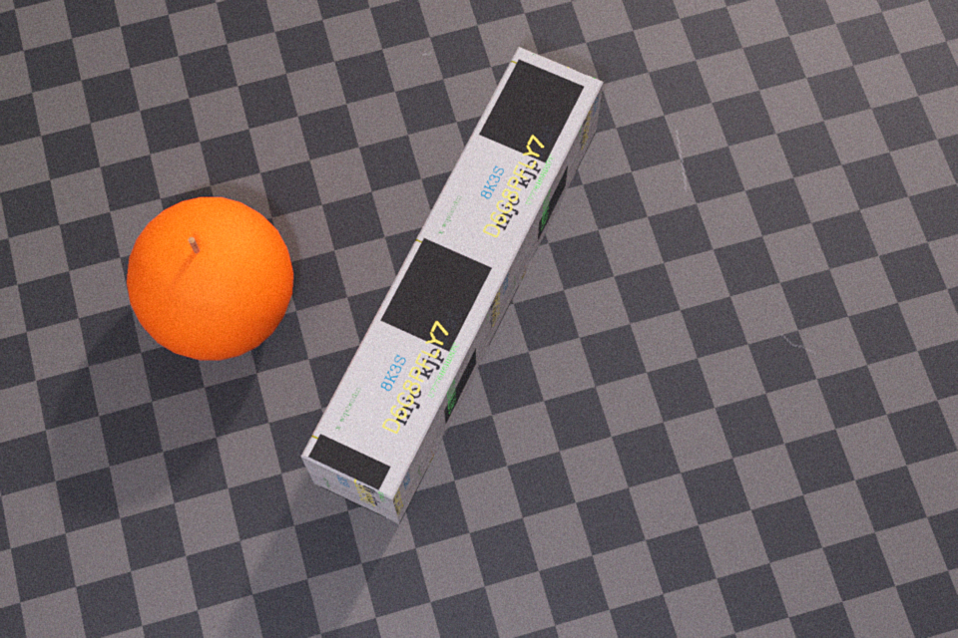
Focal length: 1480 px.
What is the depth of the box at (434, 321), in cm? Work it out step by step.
True size ≈ 19.2 cm
Endpoints: (346, 497), (562, 66)
Apparent size = √((562 − 346)² + (497 − 66)²) = 482 px
Depth = focal length × true size ÷ apparent size = 1480 × 19.2 ÷ 482 = 59.0 cm
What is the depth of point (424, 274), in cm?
56.3
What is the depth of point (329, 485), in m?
0.570
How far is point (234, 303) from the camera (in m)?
0.554
